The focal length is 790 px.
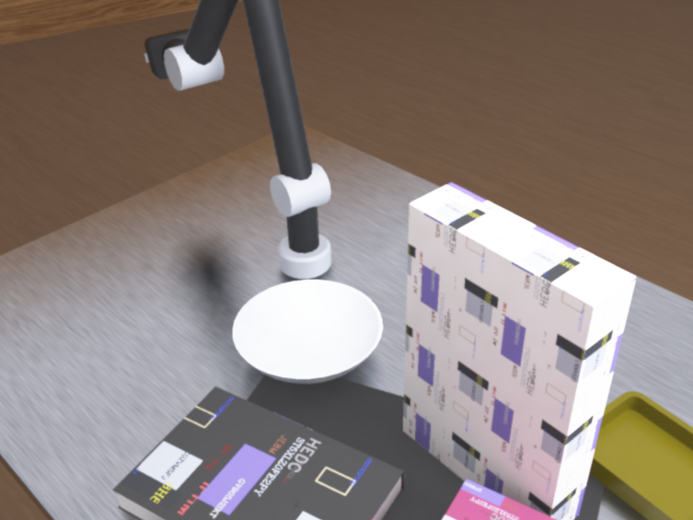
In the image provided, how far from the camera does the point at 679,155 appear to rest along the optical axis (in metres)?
2.58

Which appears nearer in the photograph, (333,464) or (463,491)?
(463,491)

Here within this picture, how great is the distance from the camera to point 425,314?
73.4cm

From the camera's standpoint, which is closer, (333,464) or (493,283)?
(493,283)

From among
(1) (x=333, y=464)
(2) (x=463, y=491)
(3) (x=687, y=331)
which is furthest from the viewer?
(3) (x=687, y=331)

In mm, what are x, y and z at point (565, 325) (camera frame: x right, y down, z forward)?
(165, 49, 599)

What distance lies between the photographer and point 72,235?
46.34 inches

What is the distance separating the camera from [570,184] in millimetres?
2446

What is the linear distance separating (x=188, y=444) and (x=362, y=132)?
6.741 ft

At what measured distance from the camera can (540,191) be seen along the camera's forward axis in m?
2.42

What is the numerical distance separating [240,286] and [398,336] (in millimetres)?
232

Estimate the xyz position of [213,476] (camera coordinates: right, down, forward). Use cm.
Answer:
(-13.1, 21.2, 77.9)

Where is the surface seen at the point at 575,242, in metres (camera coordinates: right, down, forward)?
(0.634, -0.048, 2.197)

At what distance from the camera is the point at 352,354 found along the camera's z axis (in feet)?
3.09

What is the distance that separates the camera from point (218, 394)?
868 millimetres

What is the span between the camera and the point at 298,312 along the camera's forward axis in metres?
1.00

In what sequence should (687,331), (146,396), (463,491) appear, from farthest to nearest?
(687,331), (146,396), (463,491)

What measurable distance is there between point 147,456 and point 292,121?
1.411ft

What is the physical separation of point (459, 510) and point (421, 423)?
0.408ft

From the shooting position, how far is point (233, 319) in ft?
3.32

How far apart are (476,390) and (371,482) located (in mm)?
142

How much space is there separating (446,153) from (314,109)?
57.4cm
